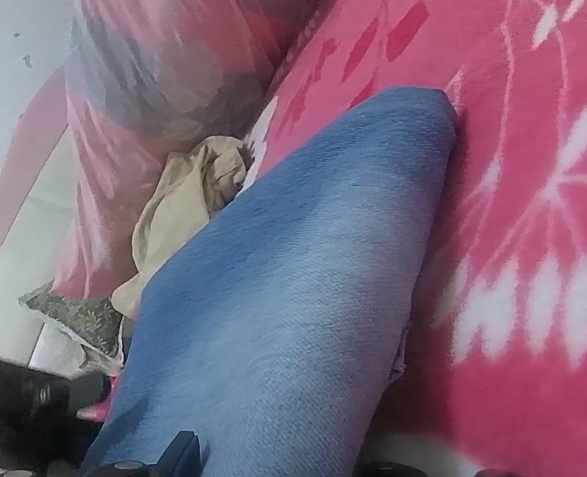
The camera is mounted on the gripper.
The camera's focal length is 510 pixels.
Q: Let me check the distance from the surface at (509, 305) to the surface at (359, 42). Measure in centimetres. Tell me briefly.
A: About 32.4 centimetres apart.
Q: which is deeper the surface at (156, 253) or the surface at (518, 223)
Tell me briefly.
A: The surface at (156, 253) sits farther back.
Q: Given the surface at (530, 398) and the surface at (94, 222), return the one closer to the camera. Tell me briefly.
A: That's the surface at (530, 398).
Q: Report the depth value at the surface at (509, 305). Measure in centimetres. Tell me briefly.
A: 11.2 centimetres.
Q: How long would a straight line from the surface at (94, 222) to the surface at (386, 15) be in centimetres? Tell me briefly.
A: That's roughly 59.4 centimetres.
